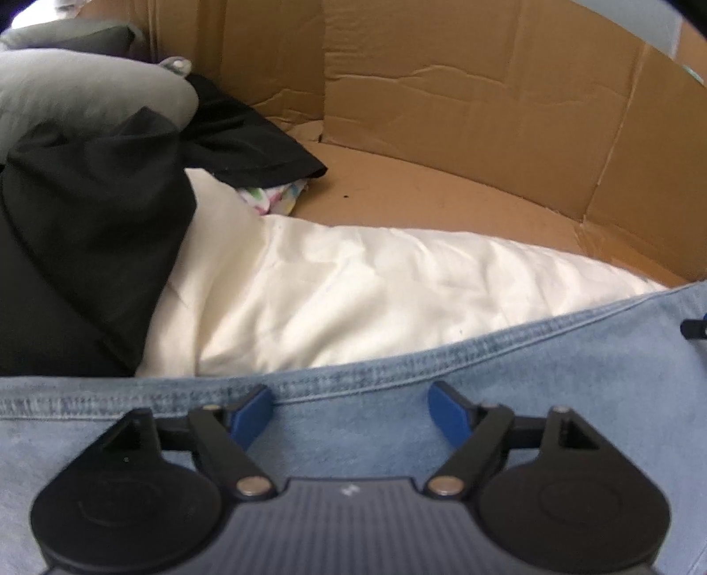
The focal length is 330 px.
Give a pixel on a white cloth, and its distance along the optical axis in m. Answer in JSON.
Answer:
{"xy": [354, 291], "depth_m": 0.176}

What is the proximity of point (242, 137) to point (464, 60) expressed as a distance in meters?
0.214

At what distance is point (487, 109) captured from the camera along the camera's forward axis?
0.814ft

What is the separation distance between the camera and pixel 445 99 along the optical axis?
257mm

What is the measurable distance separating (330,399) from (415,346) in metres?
0.051

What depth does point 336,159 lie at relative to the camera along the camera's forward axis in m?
0.320

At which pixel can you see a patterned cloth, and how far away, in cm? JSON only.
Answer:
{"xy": [274, 194], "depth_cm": 23.5}

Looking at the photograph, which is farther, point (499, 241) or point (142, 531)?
point (499, 241)

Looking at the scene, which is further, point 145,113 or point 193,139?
point 193,139

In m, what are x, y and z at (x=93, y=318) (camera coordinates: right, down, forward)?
(-0.109, 0.003, 0.109)

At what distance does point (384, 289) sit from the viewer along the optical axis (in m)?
0.179

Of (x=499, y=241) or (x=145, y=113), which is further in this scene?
(x=499, y=241)

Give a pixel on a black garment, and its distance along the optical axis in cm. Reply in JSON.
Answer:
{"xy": [97, 230], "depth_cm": 10.7}

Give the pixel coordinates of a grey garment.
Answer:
(80, 97)

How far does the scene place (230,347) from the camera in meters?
0.146

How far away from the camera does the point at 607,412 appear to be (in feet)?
0.438

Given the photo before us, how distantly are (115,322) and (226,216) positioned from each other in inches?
3.38

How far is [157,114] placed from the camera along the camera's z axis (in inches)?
4.95

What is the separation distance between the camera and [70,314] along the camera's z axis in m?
0.102

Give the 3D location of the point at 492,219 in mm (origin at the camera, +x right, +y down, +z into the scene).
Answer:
(135, -87, 274)

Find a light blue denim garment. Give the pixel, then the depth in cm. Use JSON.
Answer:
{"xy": [552, 366], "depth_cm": 14.9}

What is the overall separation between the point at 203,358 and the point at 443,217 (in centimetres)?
22.5

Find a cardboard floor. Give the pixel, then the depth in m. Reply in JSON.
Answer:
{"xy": [419, 194], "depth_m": 0.289}
